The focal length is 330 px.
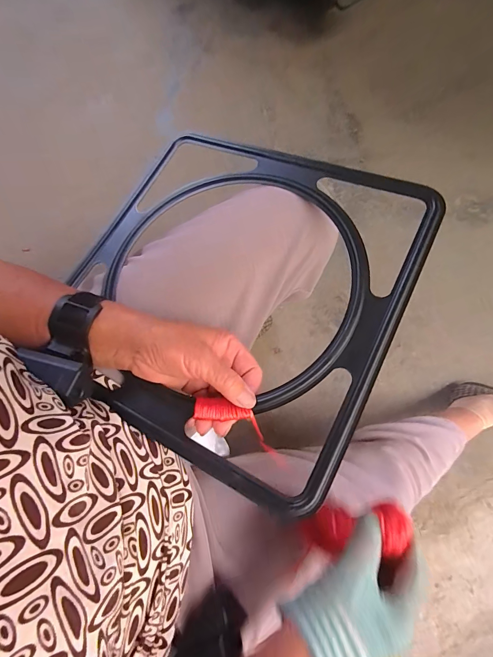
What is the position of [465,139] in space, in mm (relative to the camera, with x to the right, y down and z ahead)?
(628, -539, 946)

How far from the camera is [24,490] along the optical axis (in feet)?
0.625

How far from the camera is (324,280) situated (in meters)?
0.909

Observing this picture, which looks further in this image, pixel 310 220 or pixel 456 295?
pixel 456 295

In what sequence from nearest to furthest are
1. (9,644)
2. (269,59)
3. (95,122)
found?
(9,644) → (269,59) → (95,122)

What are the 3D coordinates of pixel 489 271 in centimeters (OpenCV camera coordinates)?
(65.7, -15.3, 89.4)

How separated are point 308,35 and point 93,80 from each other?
791 millimetres

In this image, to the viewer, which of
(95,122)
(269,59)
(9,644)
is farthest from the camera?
(95,122)

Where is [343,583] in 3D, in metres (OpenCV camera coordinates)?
(0.075, 0.196, 0.255)

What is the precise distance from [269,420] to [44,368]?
1.922 feet

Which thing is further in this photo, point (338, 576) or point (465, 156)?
point (465, 156)

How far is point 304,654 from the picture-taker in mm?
252

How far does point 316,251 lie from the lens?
38.4cm

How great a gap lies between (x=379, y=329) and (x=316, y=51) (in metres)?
1.246

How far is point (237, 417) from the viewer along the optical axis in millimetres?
287

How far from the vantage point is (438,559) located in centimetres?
73.8

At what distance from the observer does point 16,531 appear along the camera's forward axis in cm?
17.7

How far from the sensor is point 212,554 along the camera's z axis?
33.2 cm

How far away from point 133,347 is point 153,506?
133 millimetres

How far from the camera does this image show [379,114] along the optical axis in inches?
40.01

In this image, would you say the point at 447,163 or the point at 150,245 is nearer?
the point at 150,245

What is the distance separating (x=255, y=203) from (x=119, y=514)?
12.60 inches

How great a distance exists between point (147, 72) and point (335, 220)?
48.71 inches
